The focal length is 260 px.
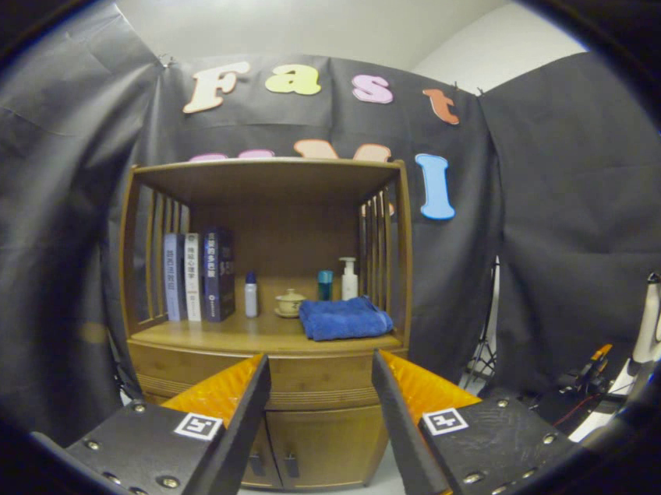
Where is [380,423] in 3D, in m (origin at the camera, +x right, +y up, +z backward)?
(0.109, -0.411, -0.393)

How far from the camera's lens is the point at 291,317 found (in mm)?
633

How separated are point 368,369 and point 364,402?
87 millimetres

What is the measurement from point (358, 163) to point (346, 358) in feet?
1.33

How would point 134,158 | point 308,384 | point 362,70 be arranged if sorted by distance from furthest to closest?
point 362,70 > point 134,158 > point 308,384

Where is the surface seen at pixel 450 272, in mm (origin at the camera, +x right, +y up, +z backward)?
(461, -102, -896)

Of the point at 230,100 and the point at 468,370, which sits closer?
the point at 230,100

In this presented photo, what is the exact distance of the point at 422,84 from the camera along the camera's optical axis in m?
0.98

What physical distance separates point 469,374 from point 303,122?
158.0 centimetres

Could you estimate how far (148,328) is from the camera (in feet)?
1.40

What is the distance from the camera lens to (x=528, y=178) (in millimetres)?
854

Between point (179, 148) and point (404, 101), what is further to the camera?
point (404, 101)

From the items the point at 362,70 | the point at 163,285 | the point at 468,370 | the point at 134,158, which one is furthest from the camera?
the point at 468,370

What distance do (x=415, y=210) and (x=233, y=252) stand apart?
25.56 inches

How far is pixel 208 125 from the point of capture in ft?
2.54

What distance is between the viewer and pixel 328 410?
15.00 inches

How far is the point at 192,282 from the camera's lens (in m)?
0.56

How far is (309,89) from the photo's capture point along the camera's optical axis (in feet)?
2.82

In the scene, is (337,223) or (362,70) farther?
(362,70)

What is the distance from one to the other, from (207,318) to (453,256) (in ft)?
2.84

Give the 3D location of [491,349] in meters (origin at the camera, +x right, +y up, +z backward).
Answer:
(0.858, -0.597, -1.045)

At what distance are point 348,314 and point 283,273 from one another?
0.32 metres

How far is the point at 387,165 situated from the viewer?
46.6 cm
